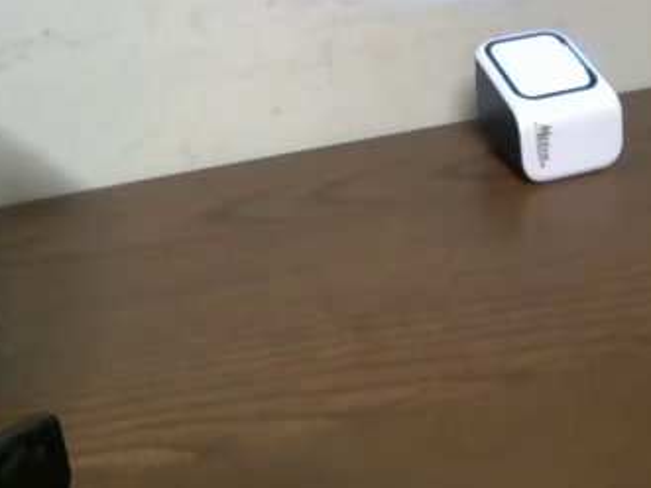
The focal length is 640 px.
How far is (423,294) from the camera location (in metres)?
0.41

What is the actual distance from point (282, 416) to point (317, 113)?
1.152 feet

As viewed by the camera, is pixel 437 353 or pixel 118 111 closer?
pixel 437 353

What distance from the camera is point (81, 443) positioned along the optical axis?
35.3cm

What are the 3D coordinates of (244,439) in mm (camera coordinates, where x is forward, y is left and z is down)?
(338, 41, 101)

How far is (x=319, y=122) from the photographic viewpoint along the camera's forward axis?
0.63 m

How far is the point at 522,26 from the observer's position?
0.60 meters

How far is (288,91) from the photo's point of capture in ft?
1.99

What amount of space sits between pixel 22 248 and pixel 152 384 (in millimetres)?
238

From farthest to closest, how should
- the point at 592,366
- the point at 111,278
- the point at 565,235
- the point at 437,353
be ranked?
the point at 111,278 > the point at 565,235 > the point at 437,353 > the point at 592,366

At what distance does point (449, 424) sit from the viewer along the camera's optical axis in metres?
0.32

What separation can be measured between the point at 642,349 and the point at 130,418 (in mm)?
285

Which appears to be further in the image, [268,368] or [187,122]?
[187,122]

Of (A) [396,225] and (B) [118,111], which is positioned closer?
(A) [396,225]

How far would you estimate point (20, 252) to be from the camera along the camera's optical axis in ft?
1.80

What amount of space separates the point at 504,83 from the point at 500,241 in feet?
0.46

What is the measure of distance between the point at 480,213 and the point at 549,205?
5.3cm

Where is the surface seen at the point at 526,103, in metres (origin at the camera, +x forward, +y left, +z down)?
(0.488, -0.157, -0.110)

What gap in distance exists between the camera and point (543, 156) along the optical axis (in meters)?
0.49

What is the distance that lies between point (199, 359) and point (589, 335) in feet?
0.76

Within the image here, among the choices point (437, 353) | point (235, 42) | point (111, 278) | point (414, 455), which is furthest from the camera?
point (235, 42)

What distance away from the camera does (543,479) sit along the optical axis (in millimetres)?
286

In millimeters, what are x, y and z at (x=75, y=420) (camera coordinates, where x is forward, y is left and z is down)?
(369, 139, 98)
